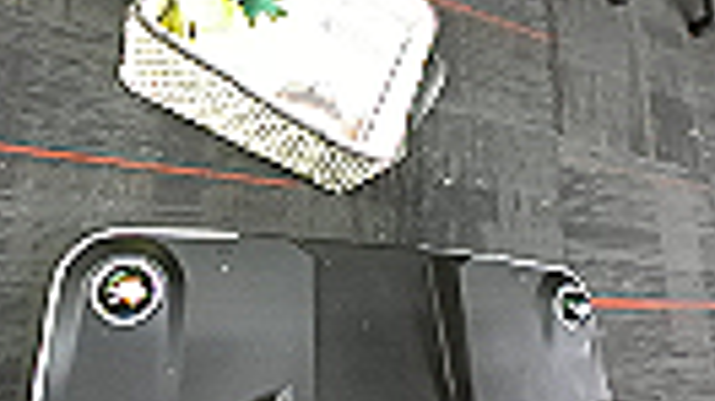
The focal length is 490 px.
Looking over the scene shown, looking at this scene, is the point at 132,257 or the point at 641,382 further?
the point at 641,382

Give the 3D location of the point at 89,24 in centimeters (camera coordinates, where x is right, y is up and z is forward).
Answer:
(-38.3, 25.2, 69.0)

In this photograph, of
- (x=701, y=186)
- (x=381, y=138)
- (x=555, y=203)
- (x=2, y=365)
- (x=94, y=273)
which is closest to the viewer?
(x=94, y=273)

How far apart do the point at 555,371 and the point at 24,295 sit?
0.67 m

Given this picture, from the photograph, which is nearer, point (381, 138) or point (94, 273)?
point (94, 273)

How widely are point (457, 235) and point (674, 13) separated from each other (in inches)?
46.35

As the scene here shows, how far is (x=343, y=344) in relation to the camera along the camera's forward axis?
1.735 feet

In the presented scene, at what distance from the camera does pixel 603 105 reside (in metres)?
1.25

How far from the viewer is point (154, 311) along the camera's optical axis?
41.1 cm

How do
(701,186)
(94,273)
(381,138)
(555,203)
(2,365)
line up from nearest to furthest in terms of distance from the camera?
(94,273), (2,365), (381,138), (555,203), (701,186)

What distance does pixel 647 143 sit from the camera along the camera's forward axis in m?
1.31

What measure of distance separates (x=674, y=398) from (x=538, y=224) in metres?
0.58

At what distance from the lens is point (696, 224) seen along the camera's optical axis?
135.4cm

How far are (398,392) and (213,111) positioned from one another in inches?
17.47

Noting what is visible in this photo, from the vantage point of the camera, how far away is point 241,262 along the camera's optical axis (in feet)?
1.53

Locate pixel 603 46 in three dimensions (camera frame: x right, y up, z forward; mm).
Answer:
(655, 411, 1302)

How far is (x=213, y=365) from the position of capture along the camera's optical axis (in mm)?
427

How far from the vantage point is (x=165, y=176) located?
0.70 m

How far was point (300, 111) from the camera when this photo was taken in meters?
0.75

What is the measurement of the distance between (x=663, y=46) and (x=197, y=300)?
1564mm

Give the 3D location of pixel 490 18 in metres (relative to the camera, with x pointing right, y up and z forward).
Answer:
(0.300, 0.411, 1.107)

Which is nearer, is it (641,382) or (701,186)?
(641,382)

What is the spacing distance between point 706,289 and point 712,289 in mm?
30
